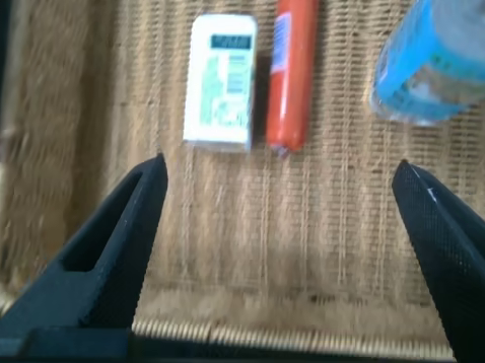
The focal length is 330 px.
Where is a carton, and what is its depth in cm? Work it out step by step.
Position in the image: (220, 82)
Endpoints: (187, 79), (254, 82)
Apparent size = sqrt((254 - 187)**2 + (82 - 79)**2) = 67 px
True size ~ 4.2 cm
Distance = focal length * true size / apparent size = 330 * 4.2 / 67 = 20.7 cm
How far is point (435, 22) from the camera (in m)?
0.136
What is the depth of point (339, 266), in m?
0.240
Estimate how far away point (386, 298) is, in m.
0.236
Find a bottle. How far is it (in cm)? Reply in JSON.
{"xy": [461, 51], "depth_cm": 13.5}
